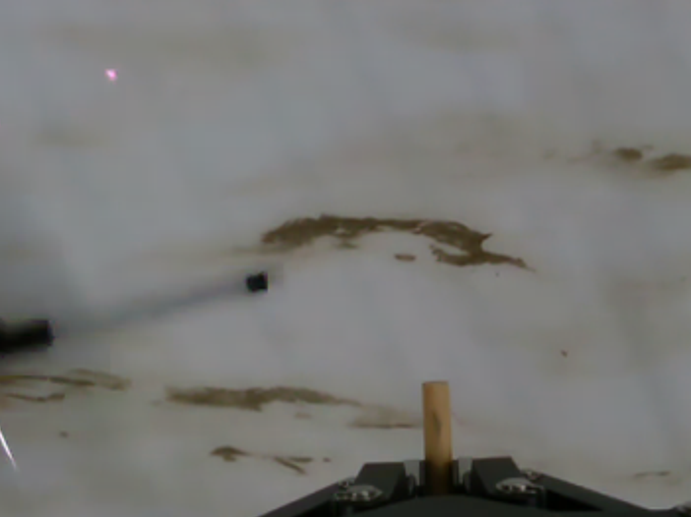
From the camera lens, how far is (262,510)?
14.93 inches

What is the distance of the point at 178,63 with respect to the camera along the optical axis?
36.1 cm

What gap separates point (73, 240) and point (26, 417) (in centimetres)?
7.4

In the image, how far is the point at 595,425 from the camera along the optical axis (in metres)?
0.376

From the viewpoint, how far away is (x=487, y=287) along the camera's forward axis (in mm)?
370

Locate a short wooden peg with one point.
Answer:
[438, 421]

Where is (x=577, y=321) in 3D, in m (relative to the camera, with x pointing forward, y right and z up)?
(0.371, 0.099, -0.027)

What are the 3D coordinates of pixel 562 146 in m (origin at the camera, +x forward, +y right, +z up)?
(0.363, 0.090, 0.047)

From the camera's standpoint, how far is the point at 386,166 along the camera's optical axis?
1.196 feet

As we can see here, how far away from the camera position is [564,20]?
357 millimetres

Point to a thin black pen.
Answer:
(134,311)

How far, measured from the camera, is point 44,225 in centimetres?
36.8

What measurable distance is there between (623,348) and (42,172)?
24.8 centimetres

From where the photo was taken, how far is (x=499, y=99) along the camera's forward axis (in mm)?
361

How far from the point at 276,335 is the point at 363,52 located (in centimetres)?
12.1

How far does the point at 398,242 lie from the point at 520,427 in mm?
96
